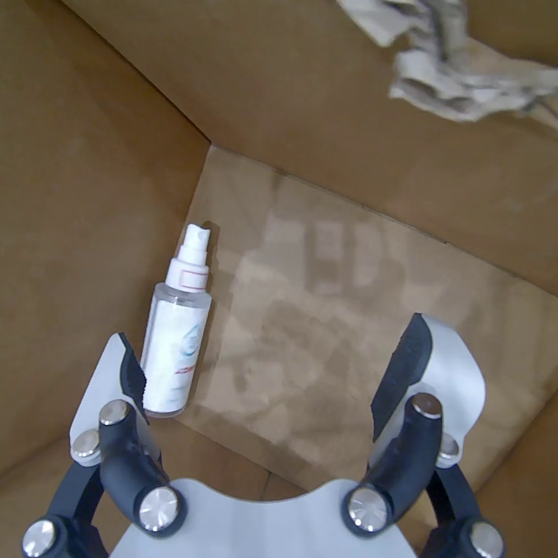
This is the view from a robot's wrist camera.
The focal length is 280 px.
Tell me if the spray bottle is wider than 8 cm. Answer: No.
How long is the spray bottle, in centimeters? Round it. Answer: 15 cm.
